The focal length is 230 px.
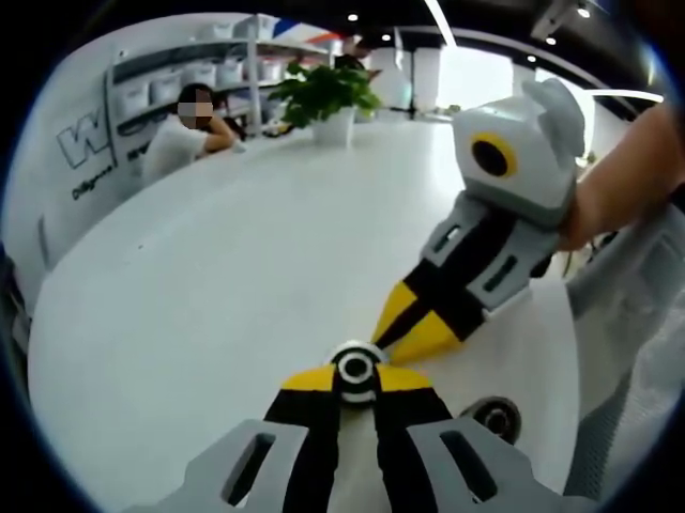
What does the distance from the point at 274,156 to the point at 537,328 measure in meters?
0.716

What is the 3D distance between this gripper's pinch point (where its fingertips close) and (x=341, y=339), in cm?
4.7

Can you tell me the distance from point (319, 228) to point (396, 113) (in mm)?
1912

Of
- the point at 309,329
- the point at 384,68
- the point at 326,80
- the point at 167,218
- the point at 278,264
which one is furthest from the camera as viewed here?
the point at 384,68

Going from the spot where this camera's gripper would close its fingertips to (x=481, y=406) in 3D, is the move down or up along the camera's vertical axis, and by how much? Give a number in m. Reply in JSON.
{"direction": "down", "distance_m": 0.025}

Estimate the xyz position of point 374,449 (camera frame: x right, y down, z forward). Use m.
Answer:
(0.014, 0.110, 0.100)

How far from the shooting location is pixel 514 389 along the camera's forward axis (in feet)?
0.377

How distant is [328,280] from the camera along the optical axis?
0.685ft

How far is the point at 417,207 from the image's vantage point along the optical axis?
0.315 meters

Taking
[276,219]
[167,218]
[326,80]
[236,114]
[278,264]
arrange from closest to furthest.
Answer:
[278,264], [276,219], [167,218], [326,80], [236,114]

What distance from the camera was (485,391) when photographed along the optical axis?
0.119m

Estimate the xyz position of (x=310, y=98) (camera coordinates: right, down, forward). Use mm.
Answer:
(-117, -492, 546)

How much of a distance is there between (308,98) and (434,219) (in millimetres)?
557

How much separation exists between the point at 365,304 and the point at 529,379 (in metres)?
0.154

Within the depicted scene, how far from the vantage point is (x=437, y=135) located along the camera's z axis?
0.931 metres

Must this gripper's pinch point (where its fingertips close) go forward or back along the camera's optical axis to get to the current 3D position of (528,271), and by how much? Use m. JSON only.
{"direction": "back", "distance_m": 0.022}

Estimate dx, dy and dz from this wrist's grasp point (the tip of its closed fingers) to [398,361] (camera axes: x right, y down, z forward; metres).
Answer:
(0.028, 0.005, 0.019)

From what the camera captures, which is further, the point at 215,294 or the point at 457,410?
the point at 215,294

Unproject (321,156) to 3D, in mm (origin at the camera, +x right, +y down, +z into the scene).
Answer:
(-75, -283, 557)

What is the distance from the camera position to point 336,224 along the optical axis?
28.3 cm

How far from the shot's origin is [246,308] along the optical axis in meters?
0.184

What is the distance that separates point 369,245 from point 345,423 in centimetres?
18.1

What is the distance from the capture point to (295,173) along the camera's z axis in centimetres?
45.4

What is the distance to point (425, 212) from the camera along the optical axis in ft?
1.003

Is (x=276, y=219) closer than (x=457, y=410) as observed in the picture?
No

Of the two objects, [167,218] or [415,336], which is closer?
[415,336]

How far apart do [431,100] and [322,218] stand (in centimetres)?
521.0
